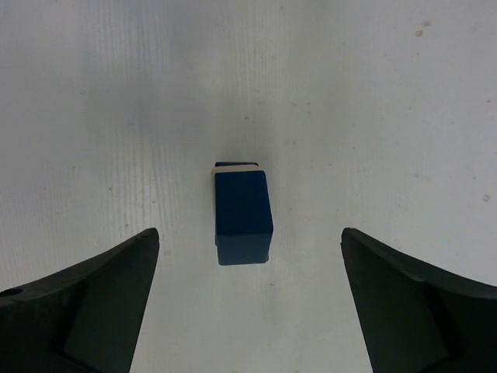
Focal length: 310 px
Input: What's the along-axis gap between the gripper tips and the dark blue block at x=244, y=219? Tell me briefly.
Output: Close to 0.02 m.
